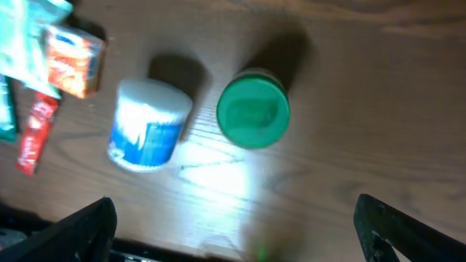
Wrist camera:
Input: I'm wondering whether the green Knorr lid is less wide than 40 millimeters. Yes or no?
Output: No.
